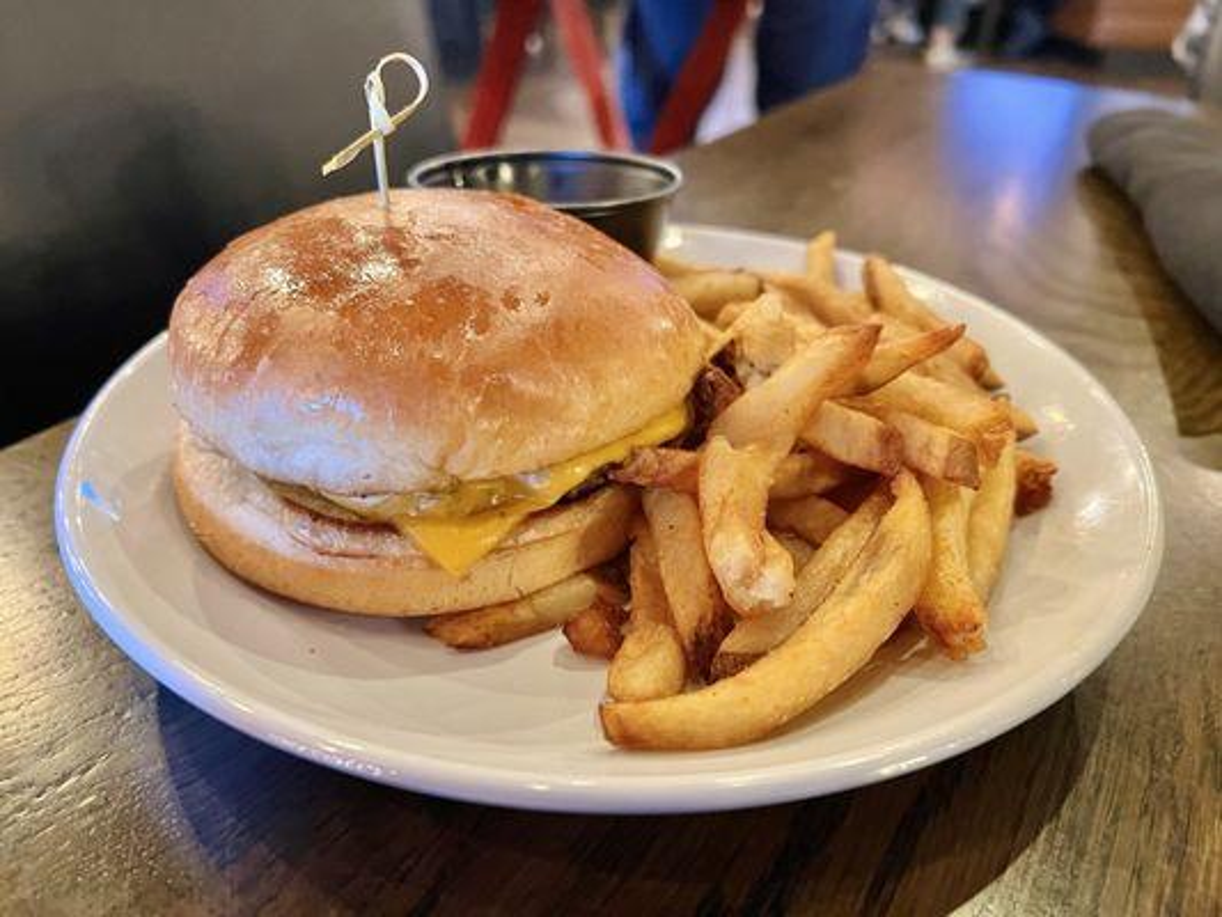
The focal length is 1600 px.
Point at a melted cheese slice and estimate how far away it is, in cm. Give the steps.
Pixel: (544, 494)
Opposite edges: (425, 551), (686, 416)
Apparent size = √((686 − 425)² + (551 − 416)²) = 294 px
True size ≈ 7.0 cm
Depth = focal length × true size / apparent size = 1600 × 7.0 / 294 = 38.1 cm
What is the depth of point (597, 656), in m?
0.375
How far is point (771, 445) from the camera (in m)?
0.375
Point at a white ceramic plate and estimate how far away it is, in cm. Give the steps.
Pixel: (551, 686)
Opposite edges: (111, 631), (1147, 594)
Apparent size = √((1147 − 111)² + (631 − 594)²) = 1037 px
True size ≈ 23.4 cm
Depth = focal length × true size / apparent size = 1600 × 23.4 / 1037 = 36.1 cm
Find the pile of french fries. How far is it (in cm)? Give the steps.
Pixel: (794, 507)
Opposite edges: (601, 718), (964, 328)
Apparent size = √((964 − 601)² + (718 − 328)²) = 533 px
True size ≈ 12.4 cm
Depth = focal length × true size / apparent size = 1600 × 12.4 / 533 = 37.2 cm
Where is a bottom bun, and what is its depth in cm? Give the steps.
Pixel: (377, 549)
Opposite edges: (184, 516), (615, 553)
Apparent size = √((615 − 184)² + (553 − 516)²) = 433 px
True size ≈ 10.4 cm
Depth = focal length × true size / apparent size = 1600 × 10.4 / 433 = 38.4 cm
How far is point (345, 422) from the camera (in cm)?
36.6
